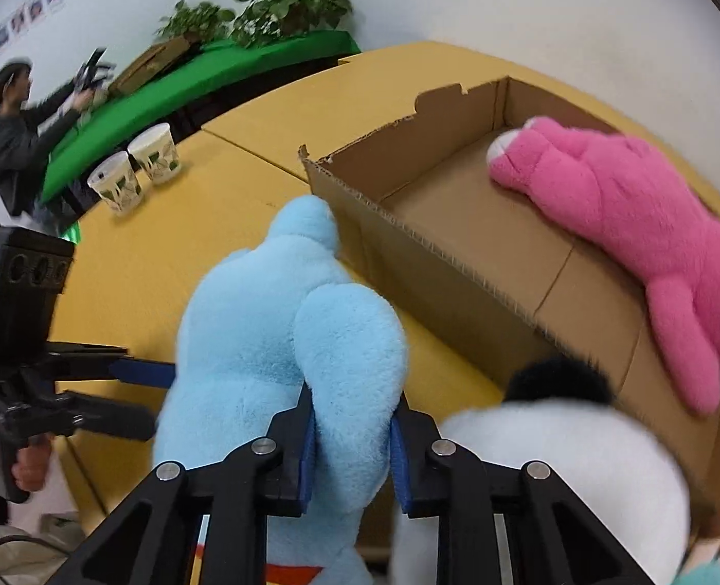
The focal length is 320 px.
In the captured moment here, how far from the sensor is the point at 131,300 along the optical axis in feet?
0.89

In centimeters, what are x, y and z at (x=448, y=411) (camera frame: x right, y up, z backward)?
(6.2, -8.2, -20.3)

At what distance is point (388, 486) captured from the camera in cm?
18.0

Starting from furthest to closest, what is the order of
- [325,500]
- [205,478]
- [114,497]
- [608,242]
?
[608,242], [114,497], [325,500], [205,478]

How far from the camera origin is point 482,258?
10.54 inches

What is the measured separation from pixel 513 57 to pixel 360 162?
2.669ft

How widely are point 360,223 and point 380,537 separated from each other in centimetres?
21.0

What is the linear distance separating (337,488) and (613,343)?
252mm

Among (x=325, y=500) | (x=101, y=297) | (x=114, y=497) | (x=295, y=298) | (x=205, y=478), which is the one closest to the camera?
(x=205, y=478)

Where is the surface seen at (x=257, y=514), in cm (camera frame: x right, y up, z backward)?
(-2.2, -4.8, -5.4)

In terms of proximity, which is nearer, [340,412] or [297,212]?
[340,412]

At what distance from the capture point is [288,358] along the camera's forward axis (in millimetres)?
119

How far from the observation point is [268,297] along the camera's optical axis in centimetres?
12.7

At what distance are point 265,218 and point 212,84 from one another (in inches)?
32.71

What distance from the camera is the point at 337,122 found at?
42.9 centimetres

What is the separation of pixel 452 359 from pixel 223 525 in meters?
0.20

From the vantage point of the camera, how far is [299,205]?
0.570ft

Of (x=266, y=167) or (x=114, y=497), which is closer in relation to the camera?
(x=114, y=497)

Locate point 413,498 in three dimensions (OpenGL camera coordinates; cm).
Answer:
(1.3, -4.8, -6.2)

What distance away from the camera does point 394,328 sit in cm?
10.6

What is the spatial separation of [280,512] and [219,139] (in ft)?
1.75

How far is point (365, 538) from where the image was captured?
161mm

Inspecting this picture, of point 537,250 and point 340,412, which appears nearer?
point 340,412
